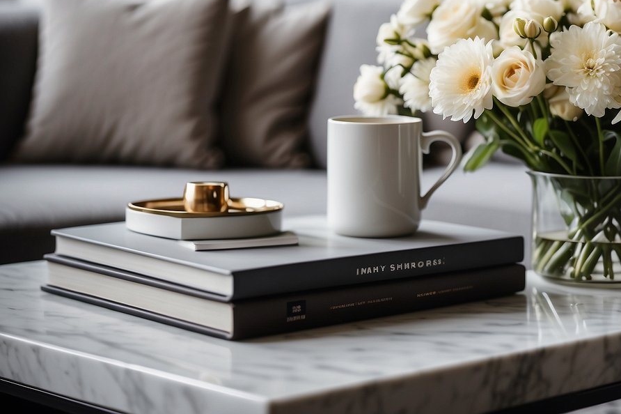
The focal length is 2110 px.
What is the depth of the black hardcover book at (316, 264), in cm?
177.5
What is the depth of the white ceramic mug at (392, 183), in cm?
186.8
